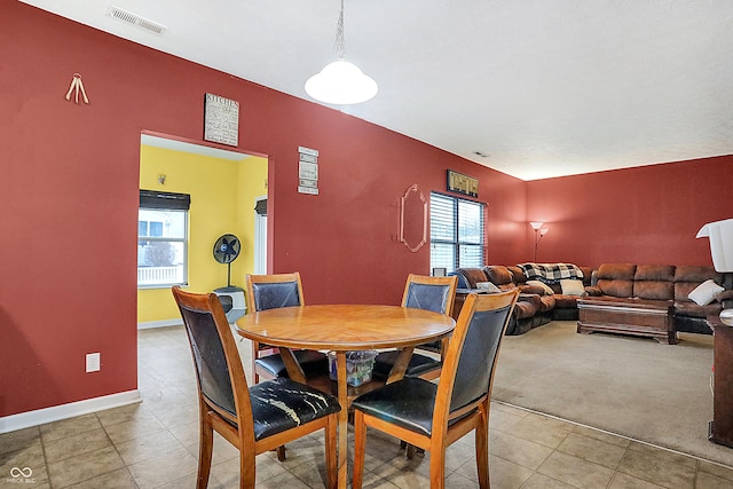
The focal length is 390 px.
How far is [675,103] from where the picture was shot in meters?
3.79

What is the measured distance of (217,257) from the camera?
596 cm

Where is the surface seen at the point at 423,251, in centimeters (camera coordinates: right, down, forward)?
(77, 9, 527)

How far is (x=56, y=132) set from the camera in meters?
2.47

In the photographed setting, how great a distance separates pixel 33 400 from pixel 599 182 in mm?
7871

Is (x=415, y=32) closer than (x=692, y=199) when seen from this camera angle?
Yes

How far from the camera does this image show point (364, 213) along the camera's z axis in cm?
440

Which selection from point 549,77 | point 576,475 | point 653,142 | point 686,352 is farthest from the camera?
point 653,142

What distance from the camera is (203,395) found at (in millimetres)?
1606

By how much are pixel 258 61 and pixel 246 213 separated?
11.2 ft

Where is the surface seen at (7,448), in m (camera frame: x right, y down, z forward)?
(-1.90, 1.08, 2.06)

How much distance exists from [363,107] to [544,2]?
201 centimetres

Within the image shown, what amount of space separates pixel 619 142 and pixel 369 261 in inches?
145

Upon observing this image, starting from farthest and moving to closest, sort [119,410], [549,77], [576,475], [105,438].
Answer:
[549,77]
[119,410]
[105,438]
[576,475]

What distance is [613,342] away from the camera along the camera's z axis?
466 centimetres

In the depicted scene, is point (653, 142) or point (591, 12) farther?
point (653, 142)

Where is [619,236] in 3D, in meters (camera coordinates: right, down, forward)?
(4.32, -0.14, 6.66)

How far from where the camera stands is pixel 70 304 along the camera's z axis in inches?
98.9

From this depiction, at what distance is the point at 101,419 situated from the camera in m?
2.43

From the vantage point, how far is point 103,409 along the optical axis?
2.58 metres

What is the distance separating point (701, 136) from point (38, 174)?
6716 mm

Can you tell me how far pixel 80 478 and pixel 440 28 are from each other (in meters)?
3.19

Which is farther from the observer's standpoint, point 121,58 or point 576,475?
point 121,58
